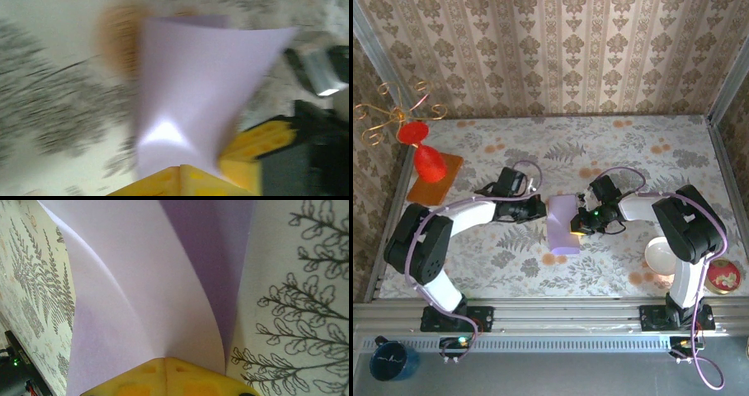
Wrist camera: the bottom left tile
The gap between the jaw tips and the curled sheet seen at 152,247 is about 5.0 cm.
